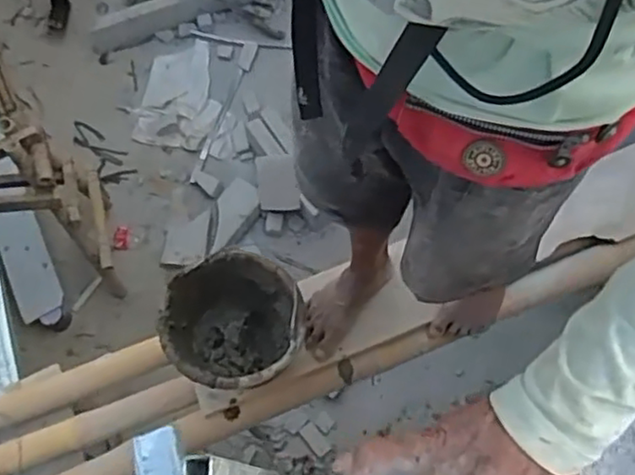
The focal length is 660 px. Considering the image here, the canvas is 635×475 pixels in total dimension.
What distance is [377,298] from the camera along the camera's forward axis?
126.0cm

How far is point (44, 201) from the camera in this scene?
2649 mm

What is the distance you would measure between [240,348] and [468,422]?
2.730 ft

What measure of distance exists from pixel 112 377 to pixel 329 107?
0.883m

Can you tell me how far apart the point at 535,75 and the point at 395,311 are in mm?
838

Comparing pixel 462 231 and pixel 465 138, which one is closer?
pixel 465 138

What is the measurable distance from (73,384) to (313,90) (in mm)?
940

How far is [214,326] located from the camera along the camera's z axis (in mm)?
1220

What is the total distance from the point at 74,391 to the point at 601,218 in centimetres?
111.1

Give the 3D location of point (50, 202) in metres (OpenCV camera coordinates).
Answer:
(-1.079, -0.143, 2.672)

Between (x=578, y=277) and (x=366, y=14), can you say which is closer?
(x=366, y=14)

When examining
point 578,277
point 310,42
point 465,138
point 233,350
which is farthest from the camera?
point 578,277

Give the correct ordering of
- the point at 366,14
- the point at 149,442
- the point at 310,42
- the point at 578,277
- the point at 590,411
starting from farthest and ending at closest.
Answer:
1. the point at 578,277
2. the point at 310,42
3. the point at 366,14
4. the point at 149,442
5. the point at 590,411

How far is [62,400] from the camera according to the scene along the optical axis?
52.70 inches

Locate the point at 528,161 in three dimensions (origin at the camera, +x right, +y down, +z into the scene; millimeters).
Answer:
(176, -63, 553)

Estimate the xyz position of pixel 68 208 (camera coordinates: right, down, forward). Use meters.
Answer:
(-1.050, -0.121, 2.794)

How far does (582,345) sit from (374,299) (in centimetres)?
90.8

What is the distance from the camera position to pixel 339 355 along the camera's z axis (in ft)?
4.051

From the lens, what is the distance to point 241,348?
117.5 centimetres

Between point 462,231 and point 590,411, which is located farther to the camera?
point 462,231

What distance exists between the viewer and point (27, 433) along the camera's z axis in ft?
4.101

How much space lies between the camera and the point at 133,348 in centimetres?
135.1

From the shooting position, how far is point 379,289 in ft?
4.130
